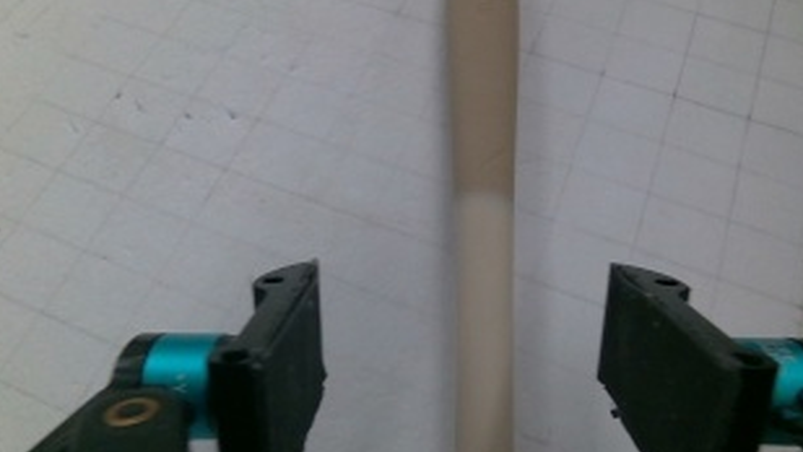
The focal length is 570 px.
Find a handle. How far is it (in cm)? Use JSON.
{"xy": [482, 102], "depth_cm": 17.4}
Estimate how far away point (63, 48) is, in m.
0.19
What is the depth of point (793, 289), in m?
0.15
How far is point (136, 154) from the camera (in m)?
0.17
